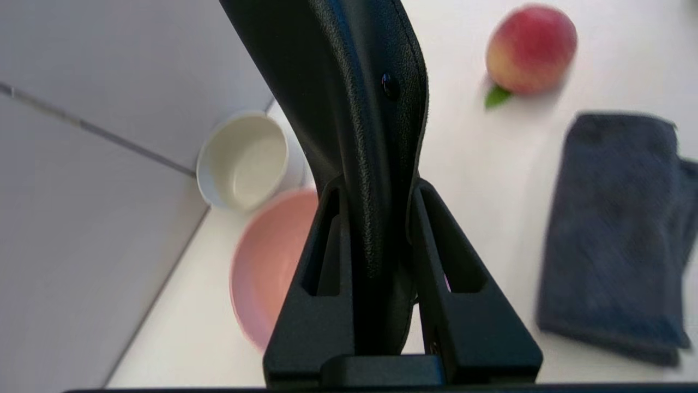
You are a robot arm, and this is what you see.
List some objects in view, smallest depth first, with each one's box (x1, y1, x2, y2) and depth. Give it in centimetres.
- dark gray folded cloth: [537, 114, 698, 366]; 27.8 cm
- red peach: [486, 5, 577, 94]; 29.9 cm
- pink plate: [230, 189, 318, 352]; 34.9 cm
- white cup: [196, 112, 305, 211]; 44.4 cm

